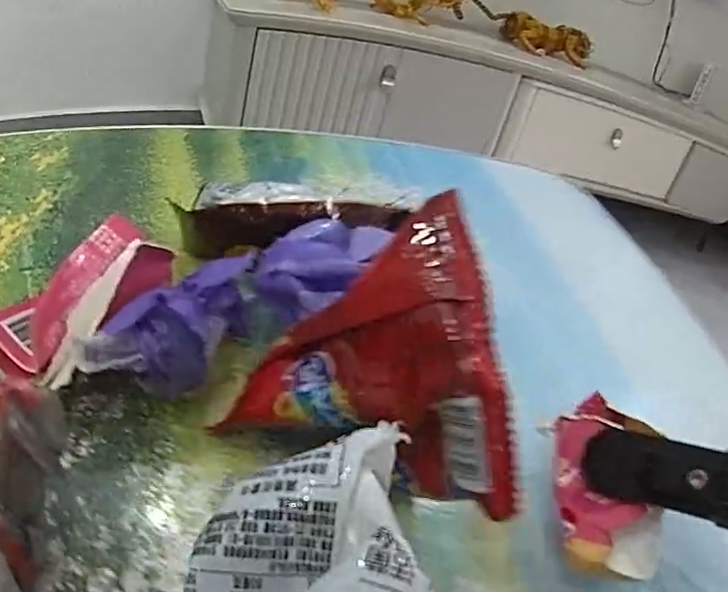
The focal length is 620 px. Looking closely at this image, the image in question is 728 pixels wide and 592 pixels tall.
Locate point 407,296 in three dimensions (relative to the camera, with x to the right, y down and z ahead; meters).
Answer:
(0.011, 0.000, 0.156)

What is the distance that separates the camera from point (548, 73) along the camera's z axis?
1.316 metres

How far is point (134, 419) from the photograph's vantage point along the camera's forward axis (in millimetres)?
185

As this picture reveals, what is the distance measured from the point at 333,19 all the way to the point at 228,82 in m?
0.235

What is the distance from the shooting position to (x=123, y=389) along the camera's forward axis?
0.638 ft

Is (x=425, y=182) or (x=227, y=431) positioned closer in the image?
(x=227, y=431)

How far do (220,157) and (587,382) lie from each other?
0.234 m

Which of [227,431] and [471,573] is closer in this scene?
[471,573]

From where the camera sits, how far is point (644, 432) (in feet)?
0.568

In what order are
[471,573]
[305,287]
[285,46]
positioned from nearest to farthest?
1. [471,573]
2. [305,287]
3. [285,46]

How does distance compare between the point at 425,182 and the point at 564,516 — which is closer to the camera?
the point at 564,516

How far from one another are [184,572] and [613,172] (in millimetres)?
1626

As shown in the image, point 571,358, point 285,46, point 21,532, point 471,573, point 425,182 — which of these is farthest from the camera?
point 285,46

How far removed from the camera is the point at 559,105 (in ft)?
4.513

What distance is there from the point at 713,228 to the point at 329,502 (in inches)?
94.41

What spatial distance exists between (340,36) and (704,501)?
115.5 centimetres

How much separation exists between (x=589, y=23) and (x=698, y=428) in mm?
1632

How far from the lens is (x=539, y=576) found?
17.1cm

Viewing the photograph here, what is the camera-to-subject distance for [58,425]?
0.129 m

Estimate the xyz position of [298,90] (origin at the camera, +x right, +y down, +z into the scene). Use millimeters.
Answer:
(-123, -417, 1184)

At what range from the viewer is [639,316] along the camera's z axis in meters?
0.322

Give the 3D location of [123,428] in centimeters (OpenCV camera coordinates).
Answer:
(-7.6, 4.0, 18.2)

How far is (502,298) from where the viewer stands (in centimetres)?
29.4
